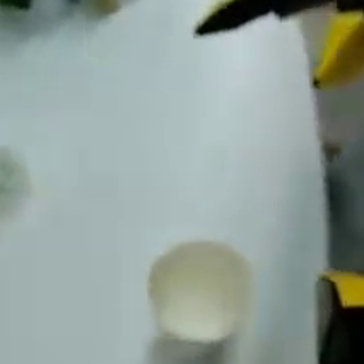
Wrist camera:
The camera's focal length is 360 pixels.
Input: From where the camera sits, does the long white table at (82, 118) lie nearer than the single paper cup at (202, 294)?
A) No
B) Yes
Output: A)
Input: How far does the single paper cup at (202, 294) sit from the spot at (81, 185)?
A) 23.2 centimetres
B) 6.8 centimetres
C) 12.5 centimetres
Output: A)
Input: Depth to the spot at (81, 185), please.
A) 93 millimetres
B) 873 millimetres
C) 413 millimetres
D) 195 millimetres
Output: C)
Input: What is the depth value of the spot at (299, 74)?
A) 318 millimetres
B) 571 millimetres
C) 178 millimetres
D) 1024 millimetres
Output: B)
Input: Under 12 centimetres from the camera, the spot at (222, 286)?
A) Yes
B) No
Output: B)
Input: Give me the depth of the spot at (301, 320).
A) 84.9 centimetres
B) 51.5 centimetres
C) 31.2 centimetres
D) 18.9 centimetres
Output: C)
